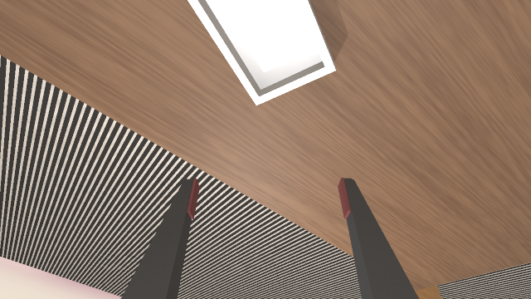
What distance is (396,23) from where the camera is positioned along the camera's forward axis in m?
0.21

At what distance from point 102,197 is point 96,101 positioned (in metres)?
2.17

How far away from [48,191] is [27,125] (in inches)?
28.86

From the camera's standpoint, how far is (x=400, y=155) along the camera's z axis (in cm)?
30.1

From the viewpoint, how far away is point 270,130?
0.973 feet

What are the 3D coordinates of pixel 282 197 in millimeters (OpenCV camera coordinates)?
(23, 70, 376)

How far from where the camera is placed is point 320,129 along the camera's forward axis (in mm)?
288

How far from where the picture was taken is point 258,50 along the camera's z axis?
0.771 feet

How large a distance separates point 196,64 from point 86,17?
103 millimetres

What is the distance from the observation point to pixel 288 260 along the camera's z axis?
2448mm

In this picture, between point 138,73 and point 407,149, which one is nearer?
point 138,73

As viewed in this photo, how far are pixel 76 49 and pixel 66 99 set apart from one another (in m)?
1.54

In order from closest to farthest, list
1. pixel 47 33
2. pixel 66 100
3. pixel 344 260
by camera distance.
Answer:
pixel 47 33
pixel 66 100
pixel 344 260

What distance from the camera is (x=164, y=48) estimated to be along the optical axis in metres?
0.25

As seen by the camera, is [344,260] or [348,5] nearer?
[348,5]

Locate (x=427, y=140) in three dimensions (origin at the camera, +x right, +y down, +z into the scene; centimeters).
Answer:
(17.7, -0.9, 28.3)

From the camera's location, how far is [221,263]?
2.64 metres
